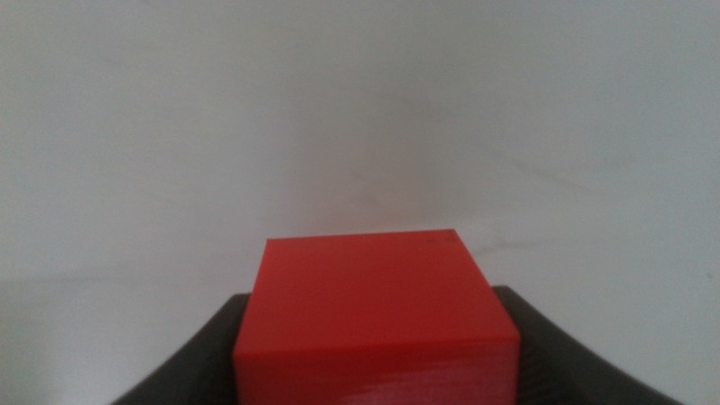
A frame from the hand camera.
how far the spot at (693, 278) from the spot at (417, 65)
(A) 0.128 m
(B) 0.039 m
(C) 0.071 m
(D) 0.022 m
A

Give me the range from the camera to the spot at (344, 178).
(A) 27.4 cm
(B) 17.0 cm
B

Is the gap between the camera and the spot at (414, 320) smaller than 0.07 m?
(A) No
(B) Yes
A

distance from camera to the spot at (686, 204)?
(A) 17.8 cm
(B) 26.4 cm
A

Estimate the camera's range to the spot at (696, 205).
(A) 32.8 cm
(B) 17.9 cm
B

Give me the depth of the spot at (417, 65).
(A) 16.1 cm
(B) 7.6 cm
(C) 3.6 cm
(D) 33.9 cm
A

